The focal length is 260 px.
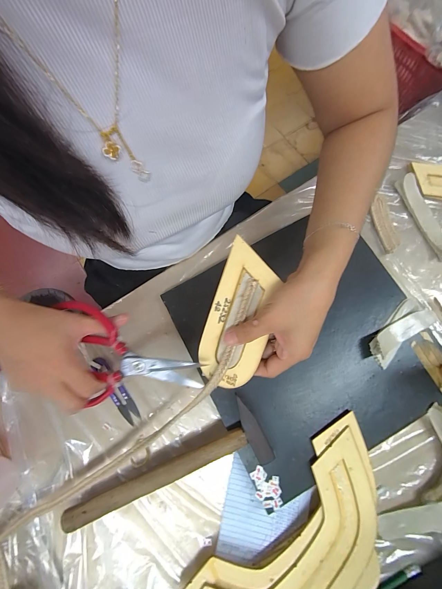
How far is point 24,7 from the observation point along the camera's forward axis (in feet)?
0.41

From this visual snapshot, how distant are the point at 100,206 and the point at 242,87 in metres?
0.15

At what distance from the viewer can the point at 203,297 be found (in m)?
0.36

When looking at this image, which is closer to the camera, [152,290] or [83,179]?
[83,179]

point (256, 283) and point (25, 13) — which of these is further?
point (256, 283)

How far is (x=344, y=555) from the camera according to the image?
11.34 inches

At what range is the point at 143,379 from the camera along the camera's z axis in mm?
352

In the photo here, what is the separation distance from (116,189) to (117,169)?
0.01m

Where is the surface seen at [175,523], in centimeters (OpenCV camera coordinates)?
(-5.5, 27.6, 31.0)

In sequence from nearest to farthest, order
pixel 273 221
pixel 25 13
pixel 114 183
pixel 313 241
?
pixel 25 13
pixel 114 183
pixel 313 241
pixel 273 221

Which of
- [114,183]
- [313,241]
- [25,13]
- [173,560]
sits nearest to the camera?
[25,13]

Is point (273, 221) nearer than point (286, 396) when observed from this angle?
No

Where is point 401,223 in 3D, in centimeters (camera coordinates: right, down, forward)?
(28.8, -11.3, 41.1)

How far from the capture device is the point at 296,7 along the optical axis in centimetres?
18.0

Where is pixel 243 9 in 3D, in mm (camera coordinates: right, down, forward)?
(14, -181, 163)

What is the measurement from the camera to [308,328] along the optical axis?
0.24 meters

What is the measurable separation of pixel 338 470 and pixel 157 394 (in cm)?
23.9

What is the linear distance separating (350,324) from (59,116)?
1.216 ft

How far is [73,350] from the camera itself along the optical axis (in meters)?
0.28

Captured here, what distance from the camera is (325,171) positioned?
28.8 cm

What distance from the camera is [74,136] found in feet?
0.57

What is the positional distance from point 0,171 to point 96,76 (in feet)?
0.27

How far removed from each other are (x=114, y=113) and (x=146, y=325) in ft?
0.87
